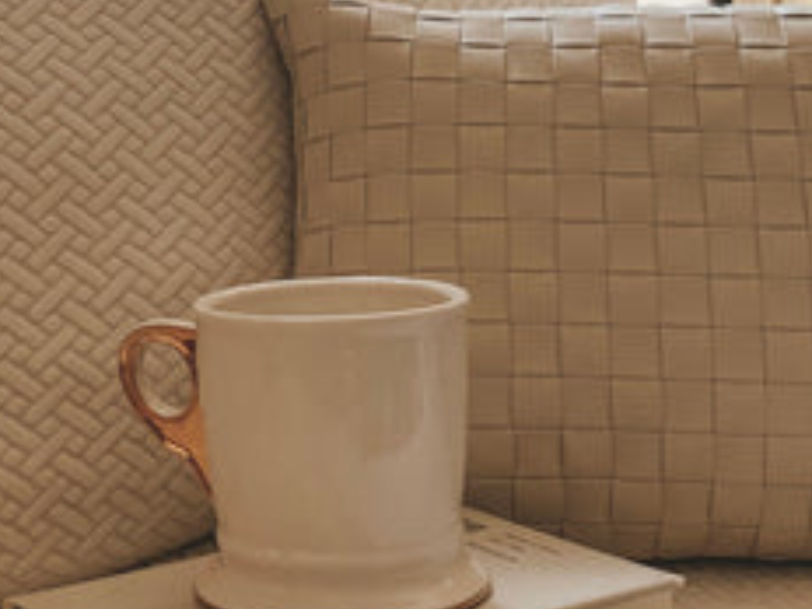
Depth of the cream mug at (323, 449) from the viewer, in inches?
31.6 inches
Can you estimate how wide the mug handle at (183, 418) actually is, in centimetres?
2.5 centimetres
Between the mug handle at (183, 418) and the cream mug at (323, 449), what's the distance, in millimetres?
79 millimetres
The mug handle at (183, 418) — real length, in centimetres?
6.2 centimetres
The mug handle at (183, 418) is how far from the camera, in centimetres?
86.5 centimetres
